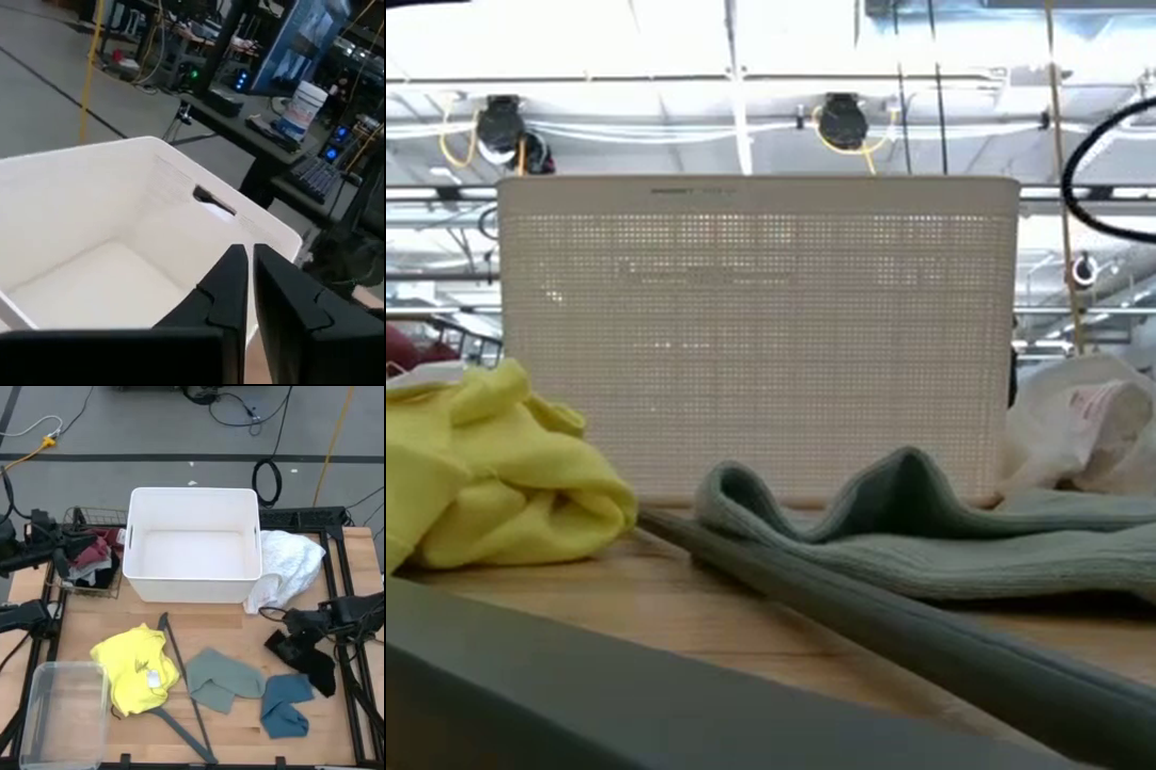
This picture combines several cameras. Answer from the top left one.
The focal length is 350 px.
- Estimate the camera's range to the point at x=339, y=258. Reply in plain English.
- The depth is 72.6cm.
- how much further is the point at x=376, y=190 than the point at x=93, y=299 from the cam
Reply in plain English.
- Roughly 16.8cm.
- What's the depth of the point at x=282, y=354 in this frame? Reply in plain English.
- The camera is 7.5cm from the point at x=282, y=354.
